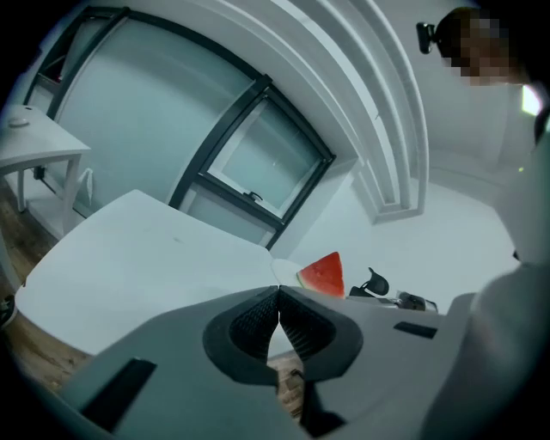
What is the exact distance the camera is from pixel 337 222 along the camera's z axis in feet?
3.864

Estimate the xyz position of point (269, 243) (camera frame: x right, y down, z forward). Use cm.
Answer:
(-7.3, 24.2, 129.8)

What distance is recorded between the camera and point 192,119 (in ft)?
2.174

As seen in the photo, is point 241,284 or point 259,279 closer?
point 241,284

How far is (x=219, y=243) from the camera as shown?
53.9cm

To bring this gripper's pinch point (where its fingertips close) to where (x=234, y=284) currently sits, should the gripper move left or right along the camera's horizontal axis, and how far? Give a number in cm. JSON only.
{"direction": "left", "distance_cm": 14.5}

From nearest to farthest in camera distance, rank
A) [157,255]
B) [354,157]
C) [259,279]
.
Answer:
[157,255] < [259,279] < [354,157]

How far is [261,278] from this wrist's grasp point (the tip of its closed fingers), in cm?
44.8

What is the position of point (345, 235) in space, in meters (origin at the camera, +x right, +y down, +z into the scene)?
(0.758, 0.178, 1.337)

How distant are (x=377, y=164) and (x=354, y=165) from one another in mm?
426

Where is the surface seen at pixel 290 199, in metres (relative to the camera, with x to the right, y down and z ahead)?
(0.128, -0.192, 1.225)

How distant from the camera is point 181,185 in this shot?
0.751 metres

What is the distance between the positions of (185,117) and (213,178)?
48.6cm

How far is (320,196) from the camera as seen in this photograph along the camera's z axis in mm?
1091

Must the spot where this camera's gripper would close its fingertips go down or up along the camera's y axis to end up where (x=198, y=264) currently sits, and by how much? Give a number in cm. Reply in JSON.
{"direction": "down", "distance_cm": 8.4}

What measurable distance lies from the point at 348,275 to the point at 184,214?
5.886 ft

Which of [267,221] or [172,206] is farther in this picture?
[267,221]

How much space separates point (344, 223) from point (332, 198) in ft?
1.341

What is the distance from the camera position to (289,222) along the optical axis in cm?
122.6

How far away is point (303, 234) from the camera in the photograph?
3.388ft

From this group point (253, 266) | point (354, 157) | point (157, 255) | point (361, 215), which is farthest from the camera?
point (361, 215)

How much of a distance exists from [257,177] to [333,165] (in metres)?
0.732

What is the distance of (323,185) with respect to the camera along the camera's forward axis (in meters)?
1.119

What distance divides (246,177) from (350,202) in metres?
0.986

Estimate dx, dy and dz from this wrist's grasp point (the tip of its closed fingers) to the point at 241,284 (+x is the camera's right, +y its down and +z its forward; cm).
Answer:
(-12.5, 16.6, 29.2)

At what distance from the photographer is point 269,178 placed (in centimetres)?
106.7

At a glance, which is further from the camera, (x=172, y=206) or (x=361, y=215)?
(x=361, y=215)
